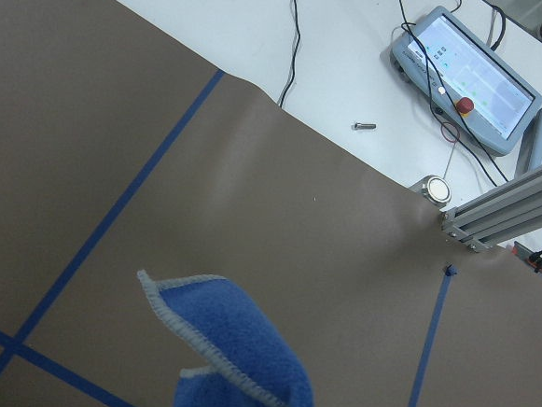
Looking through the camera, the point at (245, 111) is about 22.5 inches away.
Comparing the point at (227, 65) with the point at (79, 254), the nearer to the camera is the point at (79, 254).
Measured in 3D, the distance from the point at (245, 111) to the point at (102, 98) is 7.0 inches.
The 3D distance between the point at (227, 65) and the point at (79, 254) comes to 16.4 inches.
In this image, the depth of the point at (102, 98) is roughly 20.3 inches.
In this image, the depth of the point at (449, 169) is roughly 31.5 inches.
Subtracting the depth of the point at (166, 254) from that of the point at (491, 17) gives 21.8 inches.
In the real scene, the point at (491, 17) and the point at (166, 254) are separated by 38.5 inches, point to point.
